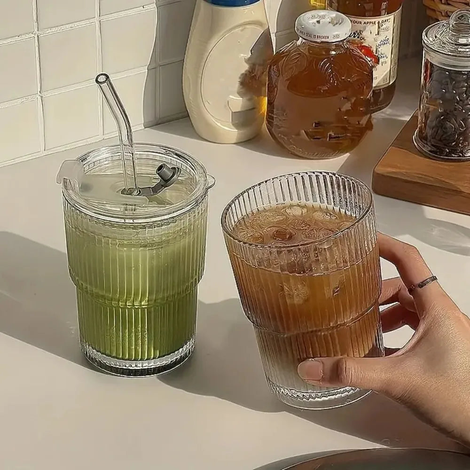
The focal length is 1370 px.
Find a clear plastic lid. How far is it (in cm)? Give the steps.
Pixel: (107, 184)
Opposite edges: (58, 182), (212, 184)
Apparent size = √((212 - 58)² + (184 - 182)²) = 154 px
Real size ≈ 9.4 cm
Depth = focal length · real size / apparent size = 1370 · 9.4 / 154 = 83.6 cm
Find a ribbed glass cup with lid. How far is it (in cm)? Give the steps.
Pixel: (136, 258)
Opposite edges: (134, 145), (138, 375)
Apparent size = √((138 - 134)² + (375 - 145)²) = 230 px
Real size ≈ 14.2 cm
Depth = focal length · real size / apparent size = 1370 · 14.2 / 230 = 84.6 cm
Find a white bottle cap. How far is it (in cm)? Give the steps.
Pixel: (323, 26)
Opposite edges: (295, 25), (351, 27)
Apparent size = √((351 - 295)² + (27 - 25)²) = 56 px
Real size ≈ 4.5 cm
Depth = focal length · real size / apparent size = 1370 · 4.5 / 56 = 110.1 cm
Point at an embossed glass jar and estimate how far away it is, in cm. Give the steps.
Pixel: (319, 89)
Opposite edges: (314, 158), (326, 11)
Apparent size = √((326 - 314)² + (158 - 11)²) = 147 px
Real size ≈ 12.0 cm
Depth = focal length · real size / apparent size = 1370 · 12.0 / 147 = 111.8 cm
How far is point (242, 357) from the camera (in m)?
0.911
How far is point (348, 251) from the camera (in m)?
0.800
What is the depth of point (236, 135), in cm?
116.5
